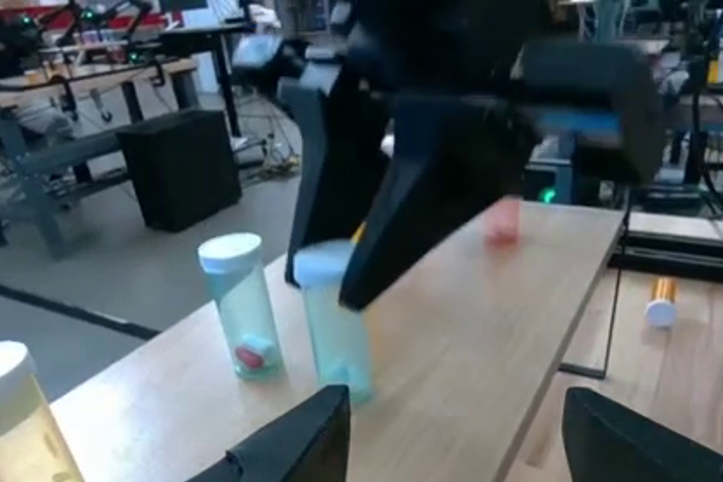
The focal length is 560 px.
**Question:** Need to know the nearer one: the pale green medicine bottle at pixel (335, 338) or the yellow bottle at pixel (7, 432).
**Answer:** yellow bottle

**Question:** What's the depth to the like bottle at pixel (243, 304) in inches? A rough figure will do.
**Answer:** 10

